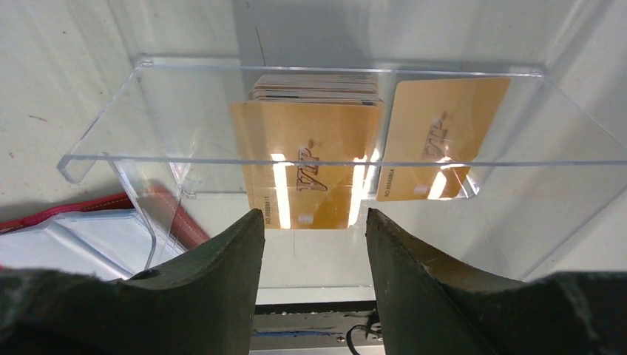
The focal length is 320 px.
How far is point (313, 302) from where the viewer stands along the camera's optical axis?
1.104ft

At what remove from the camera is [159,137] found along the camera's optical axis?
17.0cm

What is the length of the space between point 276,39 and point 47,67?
0.338 feet

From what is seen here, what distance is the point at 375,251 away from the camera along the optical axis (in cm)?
12.5

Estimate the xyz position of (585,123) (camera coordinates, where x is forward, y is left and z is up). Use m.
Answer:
(0.173, -0.149, 0.031)

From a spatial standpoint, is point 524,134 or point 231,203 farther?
point 231,203

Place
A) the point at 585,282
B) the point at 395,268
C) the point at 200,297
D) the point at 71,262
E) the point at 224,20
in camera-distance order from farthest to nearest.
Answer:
the point at 71,262 > the point at 224,20 > the point at 395,268 > the point at 200,297 > the point at 585,282

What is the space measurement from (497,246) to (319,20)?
0.238 meters

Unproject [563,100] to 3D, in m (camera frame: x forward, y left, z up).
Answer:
(0.162, -0.127, 0.040)

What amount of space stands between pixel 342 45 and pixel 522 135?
0.385 ft

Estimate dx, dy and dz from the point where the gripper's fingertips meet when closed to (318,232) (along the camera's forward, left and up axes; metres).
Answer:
(0.092, -0.002, -0.024)

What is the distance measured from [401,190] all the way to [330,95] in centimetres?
9.5

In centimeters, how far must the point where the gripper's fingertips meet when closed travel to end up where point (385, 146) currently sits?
5.9

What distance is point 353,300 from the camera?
1.110 feet

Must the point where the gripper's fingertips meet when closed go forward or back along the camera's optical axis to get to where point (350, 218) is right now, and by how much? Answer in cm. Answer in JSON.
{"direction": "forward", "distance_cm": 2.9}

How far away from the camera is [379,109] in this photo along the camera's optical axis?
129 mm

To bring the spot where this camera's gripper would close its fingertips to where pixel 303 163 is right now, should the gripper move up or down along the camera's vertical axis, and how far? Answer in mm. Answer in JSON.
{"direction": "up", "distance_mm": 24}

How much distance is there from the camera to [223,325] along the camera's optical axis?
0.274ft

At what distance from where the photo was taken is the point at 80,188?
0.197 m

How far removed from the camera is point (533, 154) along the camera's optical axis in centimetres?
18.9

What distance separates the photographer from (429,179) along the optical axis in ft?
0.641

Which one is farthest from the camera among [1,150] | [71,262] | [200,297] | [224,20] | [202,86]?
[71,262]

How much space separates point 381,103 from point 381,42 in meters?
0.028

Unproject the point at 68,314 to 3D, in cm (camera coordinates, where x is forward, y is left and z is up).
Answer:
(3.6, 2.8, -1.6)

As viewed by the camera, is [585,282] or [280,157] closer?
[585,282]

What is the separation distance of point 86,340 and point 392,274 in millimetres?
80
